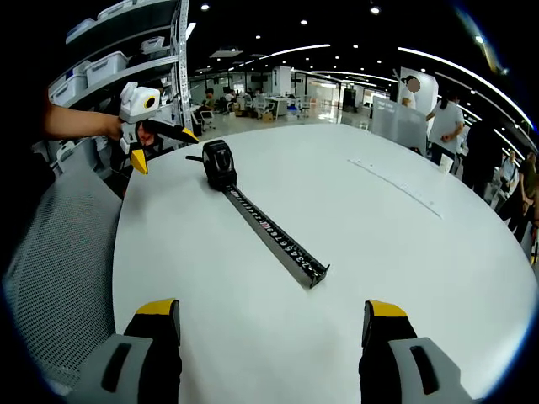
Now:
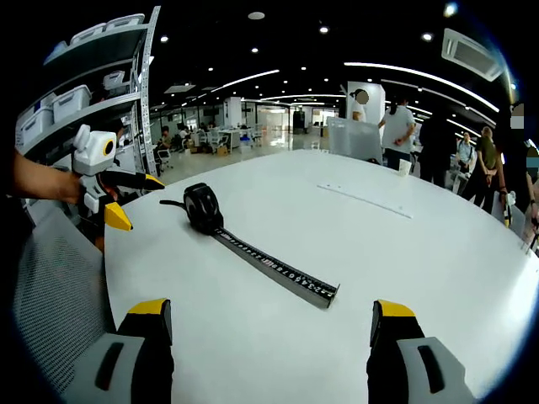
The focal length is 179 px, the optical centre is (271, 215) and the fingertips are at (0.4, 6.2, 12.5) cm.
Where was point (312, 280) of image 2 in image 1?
[303, 253]
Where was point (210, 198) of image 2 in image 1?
[224, 154]
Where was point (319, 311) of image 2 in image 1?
[302, 290]
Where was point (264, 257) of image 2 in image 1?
[264, 219]
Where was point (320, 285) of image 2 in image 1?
[309, 261]
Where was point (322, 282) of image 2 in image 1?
[312, 257]
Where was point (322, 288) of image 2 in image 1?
[310, 264]
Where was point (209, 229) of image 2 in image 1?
[220, 185]
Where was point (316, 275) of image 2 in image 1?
[309, 249]
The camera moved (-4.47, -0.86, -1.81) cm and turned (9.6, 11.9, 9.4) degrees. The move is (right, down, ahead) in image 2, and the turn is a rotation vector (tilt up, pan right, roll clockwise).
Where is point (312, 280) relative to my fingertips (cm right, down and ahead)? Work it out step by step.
Same point in image 1: (303, 253)
Lens distortion: small
With the camera's turn undone = (303, 253) rotated by (-9.6, -11.9, -9.4) degrees = (275, 282)
Shift in x = 275 - 312 = -37 px
Pixels from centre = 275 - 271 = 4 px
Depth = (focal length × move right - pixels from centre × move ahead) / shift = (179 × (-4.47) - 4 × (-1.81)) / (-37) = (-800.13 - (-7.24)) / (-37) = -792.89 / (-37) = 21.4 cm
Right of the camera ≈ 5.3 cm
Down from the camera ≈ 8.4 cm
From the fingertips = (right, down, depth) - fingertips = (5.3, 8.4, 21.4) - (0.4, 6.2, 12.5) = (4.9, 2.2, 8.9) cm
Between the fingers? no
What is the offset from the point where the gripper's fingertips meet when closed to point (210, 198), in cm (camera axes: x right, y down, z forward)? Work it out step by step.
Same point in image 1: (224, 154)
Lens distortion: small
With the camera's turn undone = (224, 154) rotated by (-9.6, -11.9, -9.4) degrees = (177, 194)
Shift in x = 177 - 210 = -33 px
Pixels from centre = 177 - 271 = -94 px
Depth = (focal length × move right - pixels from centre × move ahead) / shift = (179 × (-4.47) - (-94) × (-1.81)) / (-33) = (-800.13 - 170.14) / (-33) = -970.27 / (-33) = 29.4 cm
Right of the camera ≈ -10.6 cm
Down from the camera ≈ -3.0 cm
From the fingertips = (right, down, depth) - fingertips = (-10.6, -3.0, 29.4) - (0.4, 6.2, 12.5) = (-11.0, -9.2, 16.9) cm
Between the fingers? no
